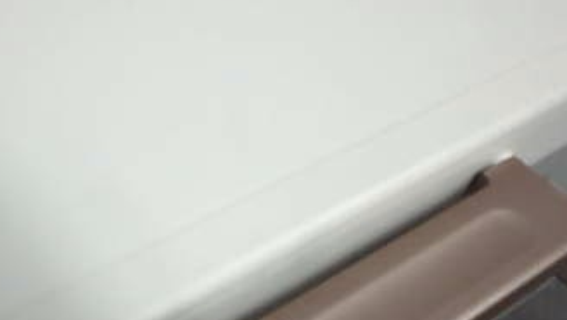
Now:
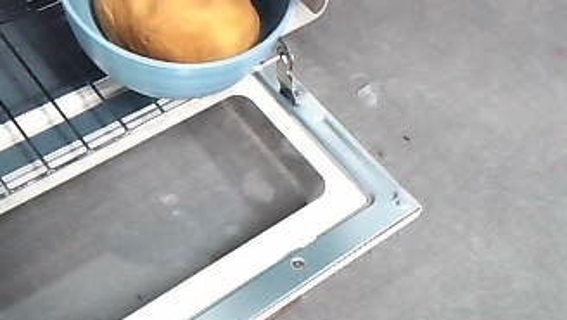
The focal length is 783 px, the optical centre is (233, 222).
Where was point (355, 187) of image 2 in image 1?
out of view
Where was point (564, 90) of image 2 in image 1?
out of view
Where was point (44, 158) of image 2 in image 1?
out of view
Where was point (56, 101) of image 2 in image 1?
out of view
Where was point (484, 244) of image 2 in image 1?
out of view
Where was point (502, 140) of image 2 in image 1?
out of view
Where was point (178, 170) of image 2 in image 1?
out of view
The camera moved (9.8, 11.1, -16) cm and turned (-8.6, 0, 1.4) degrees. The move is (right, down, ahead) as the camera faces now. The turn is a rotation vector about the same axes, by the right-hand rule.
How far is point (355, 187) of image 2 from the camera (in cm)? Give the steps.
Same point in image 1: out of view, so can't triangulate
Estimated depth: about 45.8 cm
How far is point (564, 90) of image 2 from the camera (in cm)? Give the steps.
Same point in image 1: out of view, so can't triangulate
Estimated depth: about 58.0 cm
